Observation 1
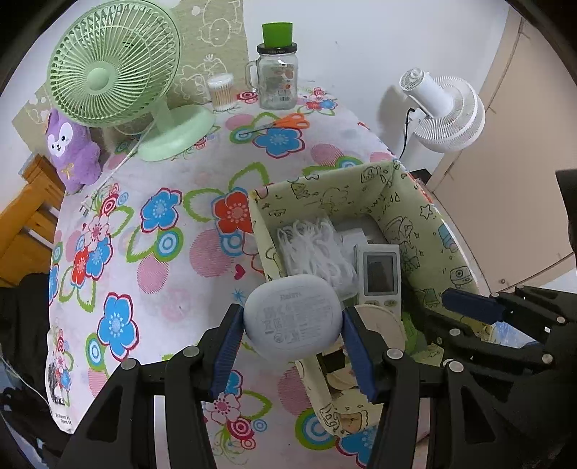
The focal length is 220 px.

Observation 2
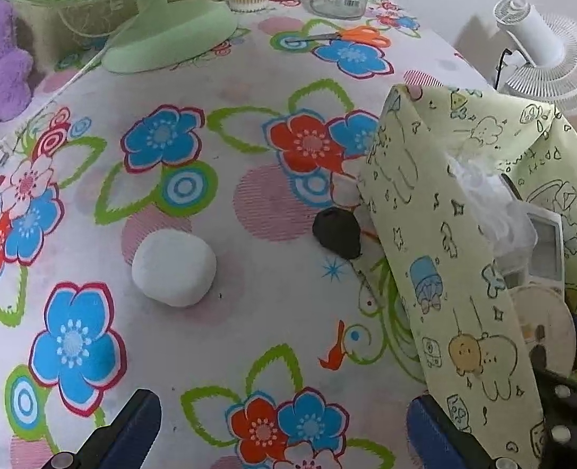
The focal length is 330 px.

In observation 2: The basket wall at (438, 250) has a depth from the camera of 141 millimeters.
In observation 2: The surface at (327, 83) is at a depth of 295 millimeters.
